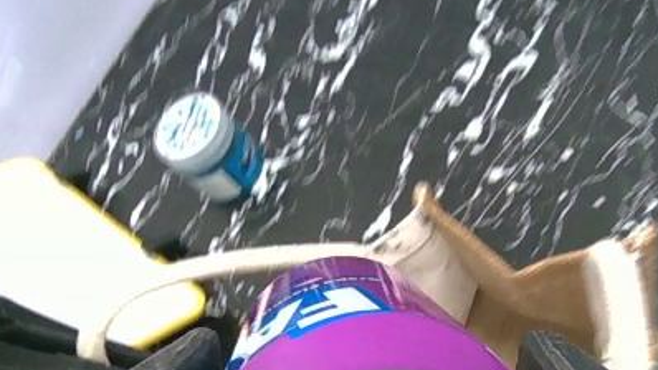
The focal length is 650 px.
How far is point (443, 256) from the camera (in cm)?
37.2
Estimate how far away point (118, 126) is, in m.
0.653
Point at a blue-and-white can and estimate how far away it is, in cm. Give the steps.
Position in the image: (212, 146)
Edge pixels: (167, 106), (252, 192)
Apparent size = √((252 − 167)² + (192 − 106)²) = 121 px
True size ≈ 9.7 cm
Depth = focal length × true size / apparent size = 650 × 9.7 / 121 = 52.1 cm
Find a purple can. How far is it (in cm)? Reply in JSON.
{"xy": [361, 364], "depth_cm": 10.1}
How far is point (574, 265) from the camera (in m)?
0.313
